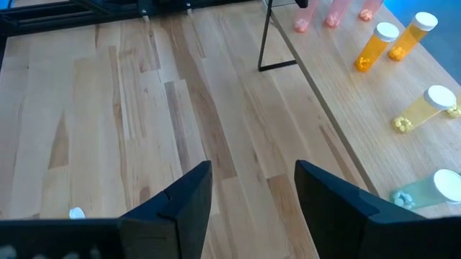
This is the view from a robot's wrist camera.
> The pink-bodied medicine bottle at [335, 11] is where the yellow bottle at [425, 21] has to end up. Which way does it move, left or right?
left
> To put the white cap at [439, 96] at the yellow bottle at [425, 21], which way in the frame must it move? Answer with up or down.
up
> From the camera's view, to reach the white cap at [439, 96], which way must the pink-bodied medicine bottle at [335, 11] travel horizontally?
right
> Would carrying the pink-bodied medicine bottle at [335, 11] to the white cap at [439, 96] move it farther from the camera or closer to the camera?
closer
